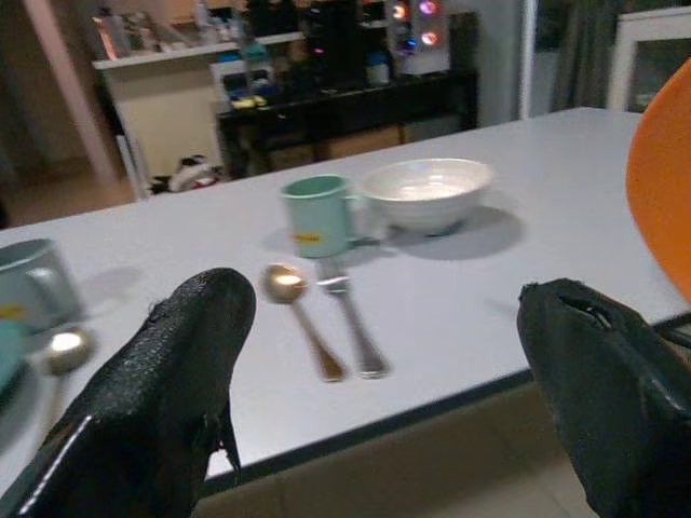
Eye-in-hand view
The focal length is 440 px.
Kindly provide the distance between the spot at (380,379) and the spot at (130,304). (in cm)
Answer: It's about 31.7 centimeters.
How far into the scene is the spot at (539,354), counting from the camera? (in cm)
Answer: The camera is 9.2 centimeters from the spot at (539,354).
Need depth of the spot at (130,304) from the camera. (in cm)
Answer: About 49.5 centimeters from the camera.
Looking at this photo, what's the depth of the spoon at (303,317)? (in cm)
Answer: I'd estimate 42.2 centimeters.
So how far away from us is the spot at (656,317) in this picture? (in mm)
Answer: I'd say 354 millimeters.
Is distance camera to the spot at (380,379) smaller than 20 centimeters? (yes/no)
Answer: no
